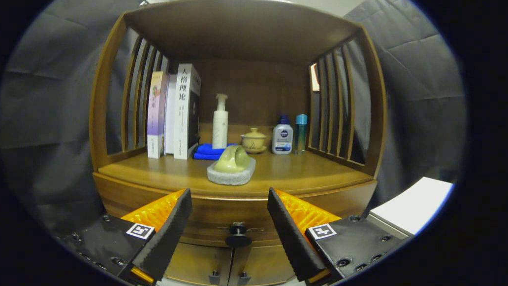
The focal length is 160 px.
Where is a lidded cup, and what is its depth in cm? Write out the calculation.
Position in the image: (254, 139)
Opposite edges: (240, 140), (266, 140)
Apparent size = 266 - 240 = 26 px
Actual size: about 7.4 cm
Distance = focal length * actual size / apparent size = 160 * 7.4 / 26 = 45.5 cm
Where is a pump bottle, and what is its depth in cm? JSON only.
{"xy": [220, 123], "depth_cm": 44.9}
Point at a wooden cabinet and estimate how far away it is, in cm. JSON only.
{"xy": [235, 91], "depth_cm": 55.1}
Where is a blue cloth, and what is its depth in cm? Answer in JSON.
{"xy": [207, 151], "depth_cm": 39.1}
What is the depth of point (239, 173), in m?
0.240
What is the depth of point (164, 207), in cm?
10.4
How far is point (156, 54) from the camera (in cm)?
42.4
